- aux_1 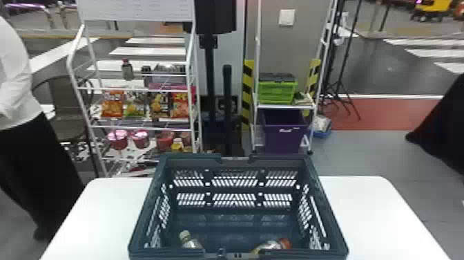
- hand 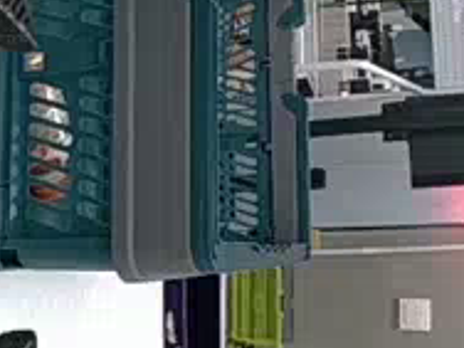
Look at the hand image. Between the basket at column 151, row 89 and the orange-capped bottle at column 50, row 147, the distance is 3.1 inches.
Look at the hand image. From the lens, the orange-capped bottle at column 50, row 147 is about 13.1 inches away.
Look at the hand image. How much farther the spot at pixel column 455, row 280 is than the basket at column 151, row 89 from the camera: 69.9 inches.
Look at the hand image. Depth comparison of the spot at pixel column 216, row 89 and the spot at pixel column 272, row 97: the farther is the spot at pixel column 272, row 97.
